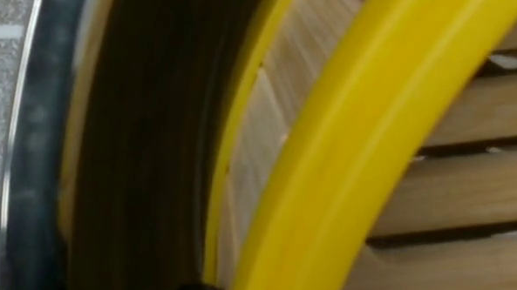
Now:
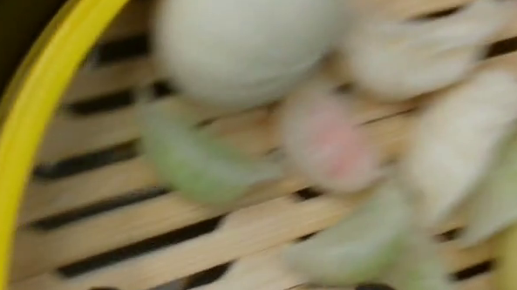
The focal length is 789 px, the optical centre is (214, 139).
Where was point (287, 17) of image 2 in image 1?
out of view
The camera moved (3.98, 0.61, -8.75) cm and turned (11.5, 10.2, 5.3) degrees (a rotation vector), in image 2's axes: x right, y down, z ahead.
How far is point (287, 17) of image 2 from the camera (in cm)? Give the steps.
Same point in image 1: out of view, so can't triangulate
Estimated depth ~ 19.3 cm
